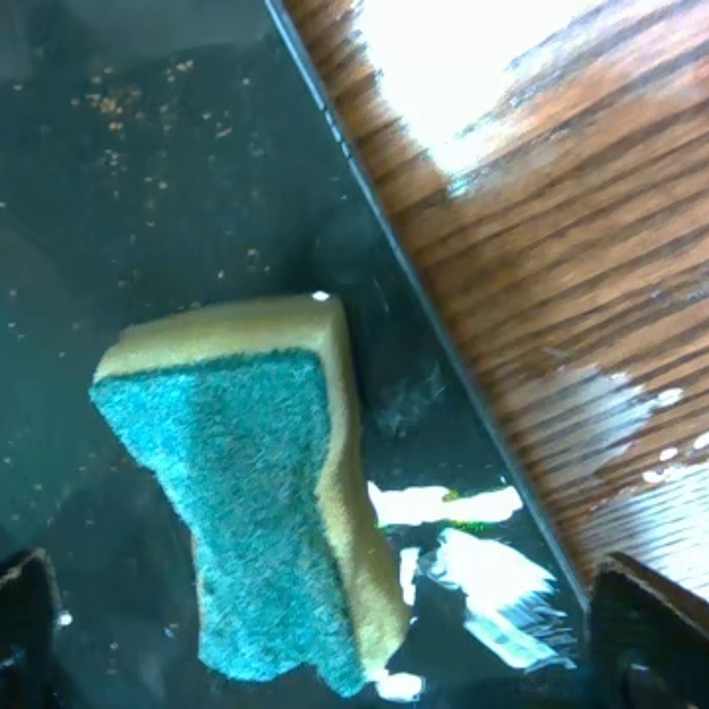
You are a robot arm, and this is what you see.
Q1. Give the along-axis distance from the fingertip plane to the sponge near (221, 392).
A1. Something like 2 inches.

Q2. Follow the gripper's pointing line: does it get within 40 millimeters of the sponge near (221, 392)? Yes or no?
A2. yes

